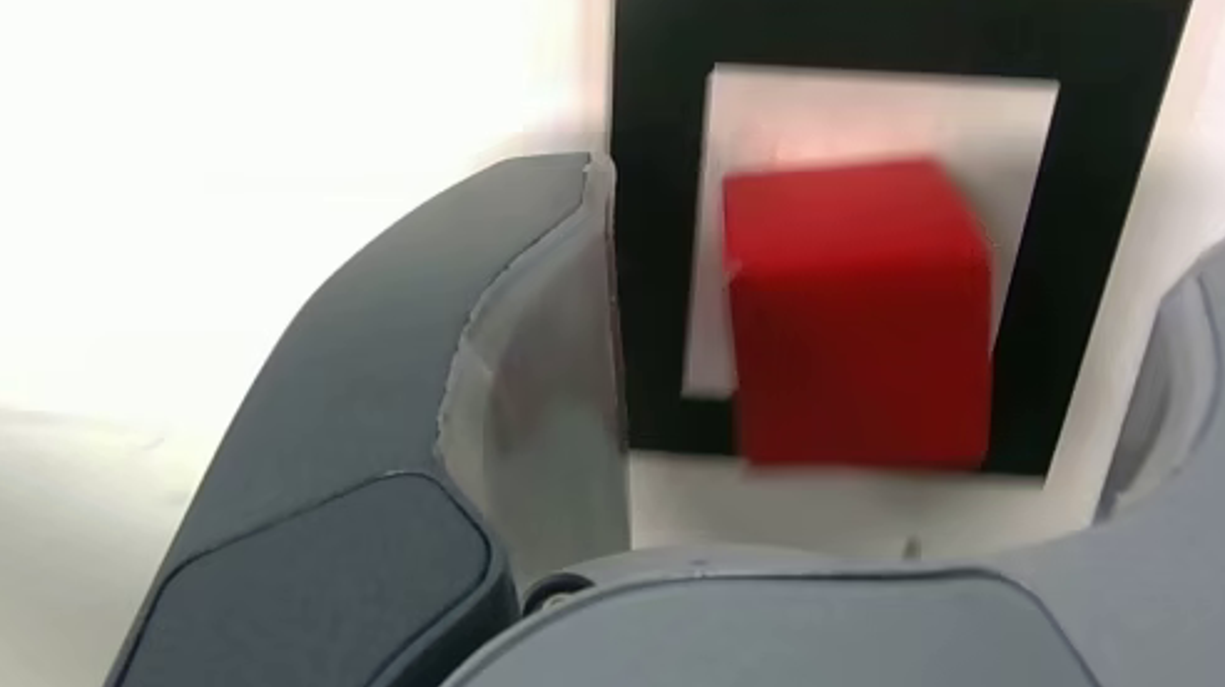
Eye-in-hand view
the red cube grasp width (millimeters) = 41
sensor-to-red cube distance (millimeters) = 152
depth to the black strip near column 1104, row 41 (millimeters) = 166
